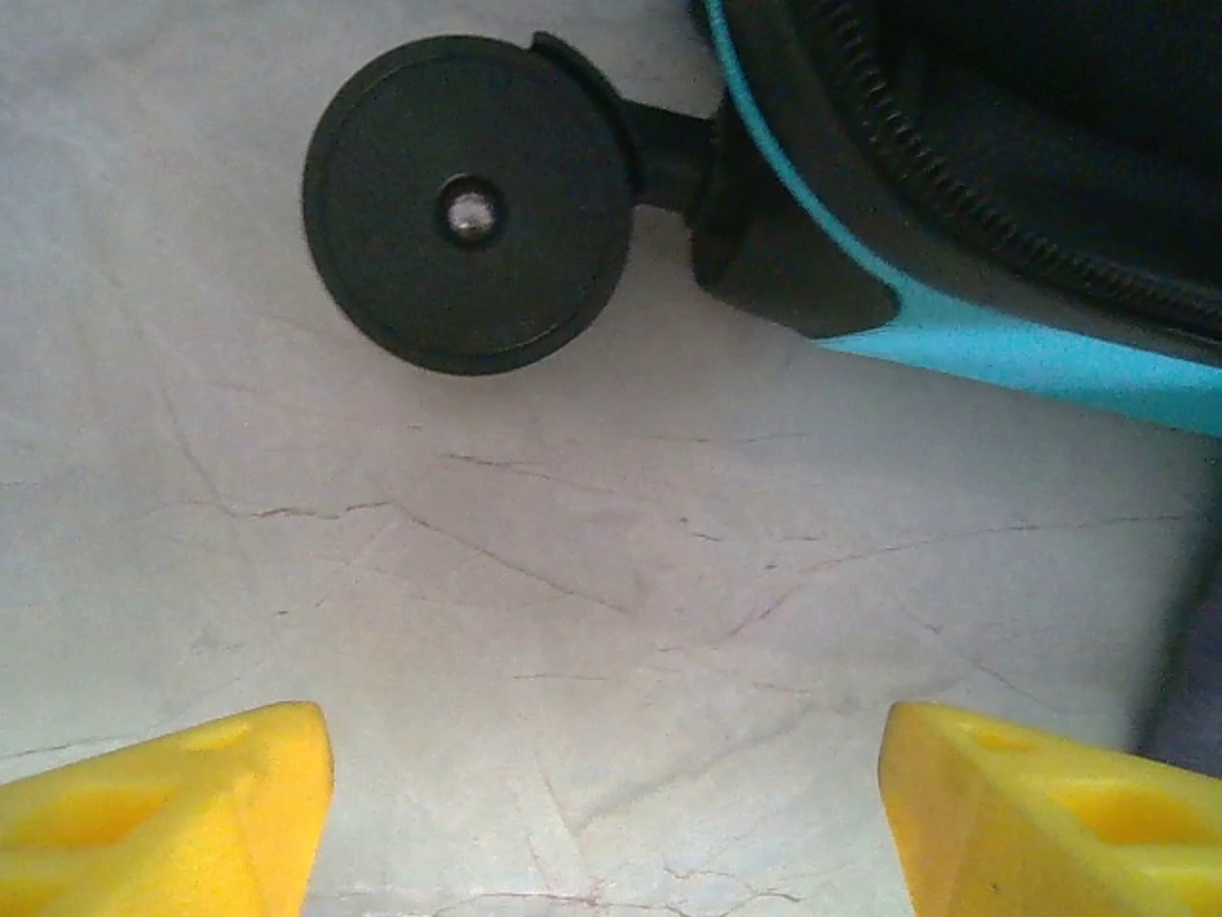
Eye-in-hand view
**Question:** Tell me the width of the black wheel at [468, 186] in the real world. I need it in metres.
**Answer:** 0.056 metres

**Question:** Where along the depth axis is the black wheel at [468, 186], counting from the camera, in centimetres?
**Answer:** 12.9 centimetres

